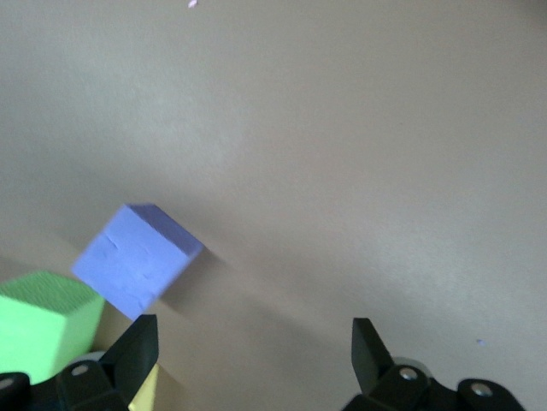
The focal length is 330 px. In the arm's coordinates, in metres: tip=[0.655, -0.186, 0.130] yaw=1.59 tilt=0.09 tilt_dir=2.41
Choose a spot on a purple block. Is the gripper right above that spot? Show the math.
Purple block: pixel (141, 250)
Spot straight below the gripper: (256, 275)
Gap right in the image ≈ -0.081 m
Gap up in the image ≈ 0.033 m
Image right, in the arm's axes = (cos(yaw), sin(yaw)) = (cos(1.59), sin(1.59)) = (-0.019, 1.000)
Image up, in the arm's axes = (-sin(yaw), cos(yaw)) = (-1.000, -0.019)
Move = gap right × image right + gap up × image up = -0.081 × (-0.019, 1.000) + 0.033 × (-1.000, -0.019) = (-0.031, -0.082) m
Target = tip + move = (0.655, -0.186) + (-0.031, -0.082) = (0.624, -0.268) m
Length of the move = √((-0.031)² + (-0.082)²) = 0.088 m
Lined up (within 0.02 m)? 0.088 ≥ 0.02, so no
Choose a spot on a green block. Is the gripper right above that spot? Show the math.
Green block: pixel (49, 317)
Spot straight below the gripper: (256, 275)
Gap right in the image ≈ -0.148 m
Gap up in the image ≈ -0.014 m
Image right, in the arm's axes = (cos(yaw), sin(yaw)) = (cos(1.59), sin(1.59)) = (-0.019, 1.000)
Image up, in the arm's axes = (-sin(yaw), cos(yaw)) = (-1.000, -0.019)
Move = gap right × image right + gap up × image up = -0.148 × (-0.019, 1.000) + (-0.014) × (-1.000, -0.019) = (0.017, -0.148) m
Target = tip + move = (0.655, -0.186) + (0.017, -0.148) = (0.672, -0.334) m
Length of the move = √(0.017² + (-0.148)²) = 0.149 m
Lined up (within 0.02 m)? 0.149 ≥ 0.02, so no
